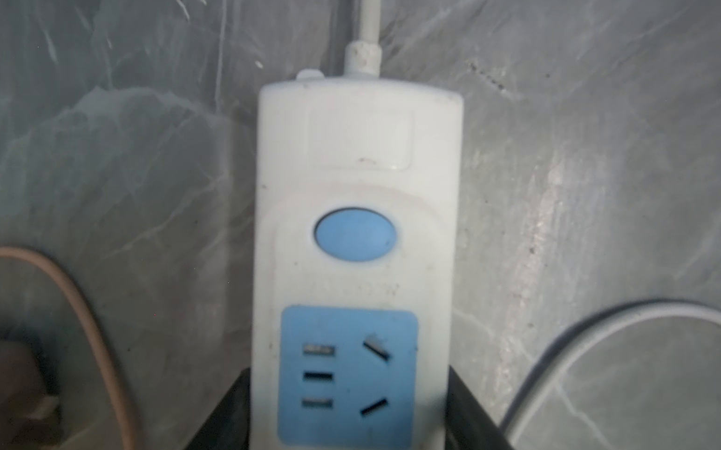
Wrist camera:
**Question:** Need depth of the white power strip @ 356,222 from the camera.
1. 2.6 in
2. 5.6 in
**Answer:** 1

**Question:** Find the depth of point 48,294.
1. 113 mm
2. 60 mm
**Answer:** 1

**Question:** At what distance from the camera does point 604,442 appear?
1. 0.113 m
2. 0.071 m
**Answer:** 1

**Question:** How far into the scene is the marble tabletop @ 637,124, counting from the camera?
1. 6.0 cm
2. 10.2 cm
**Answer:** 2

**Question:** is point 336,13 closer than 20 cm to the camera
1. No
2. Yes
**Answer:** 2

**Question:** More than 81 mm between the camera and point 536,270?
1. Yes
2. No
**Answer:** 1

